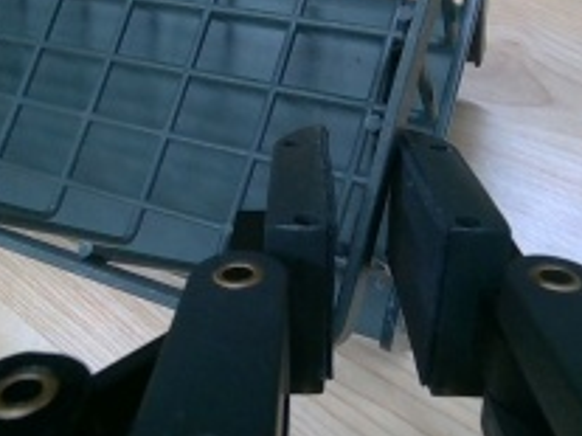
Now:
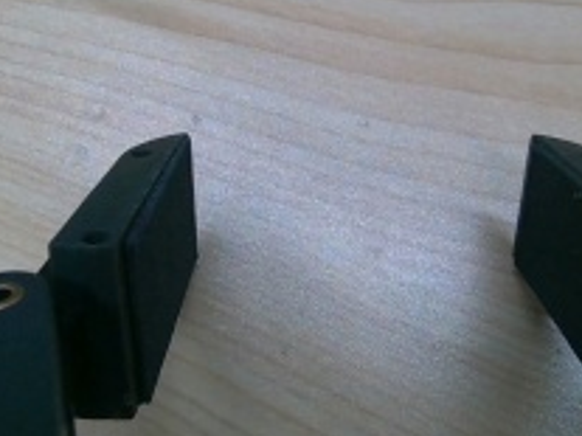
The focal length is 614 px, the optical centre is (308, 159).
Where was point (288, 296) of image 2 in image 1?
out of view
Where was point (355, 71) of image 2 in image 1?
out of view
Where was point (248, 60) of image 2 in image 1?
out of view
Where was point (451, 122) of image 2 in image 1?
out of view
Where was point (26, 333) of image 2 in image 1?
on the gripper
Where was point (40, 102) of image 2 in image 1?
out of view
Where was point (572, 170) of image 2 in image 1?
on the gripper
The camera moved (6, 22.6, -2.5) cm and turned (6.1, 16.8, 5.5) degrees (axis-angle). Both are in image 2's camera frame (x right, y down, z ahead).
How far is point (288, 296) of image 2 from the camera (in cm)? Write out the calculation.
In image 1: out of view, so can't triangulate
Depth ≈ 10.4 cm
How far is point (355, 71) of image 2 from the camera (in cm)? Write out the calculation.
In image 1: out of view, so can't triangulate
Depth ≈ 12.7 cm
